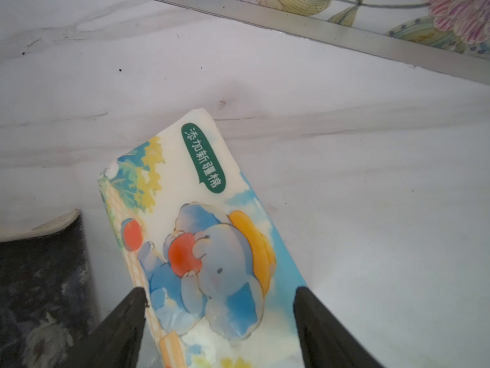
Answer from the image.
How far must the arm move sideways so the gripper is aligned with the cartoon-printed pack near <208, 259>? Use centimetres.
0.6 centimetres left
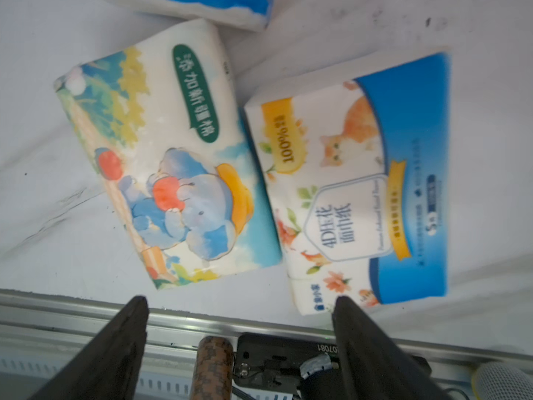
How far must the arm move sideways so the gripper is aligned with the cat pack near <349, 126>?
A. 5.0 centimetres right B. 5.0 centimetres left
A
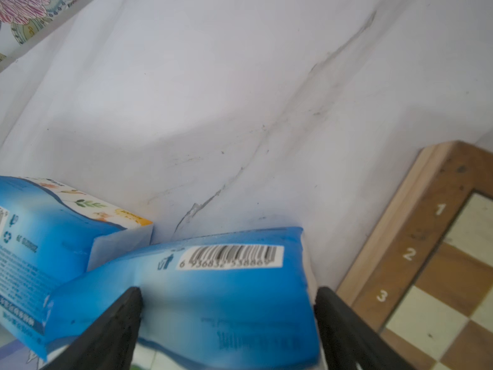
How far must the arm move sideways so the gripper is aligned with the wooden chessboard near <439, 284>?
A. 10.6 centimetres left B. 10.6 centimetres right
B
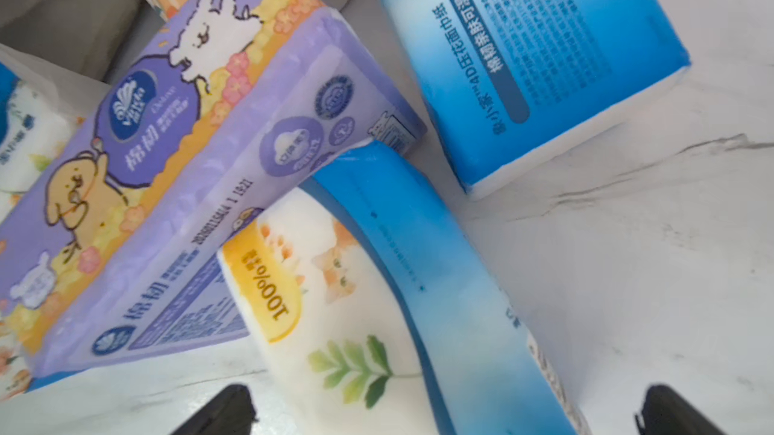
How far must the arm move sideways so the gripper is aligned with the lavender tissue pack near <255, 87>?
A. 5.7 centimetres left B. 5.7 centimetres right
A
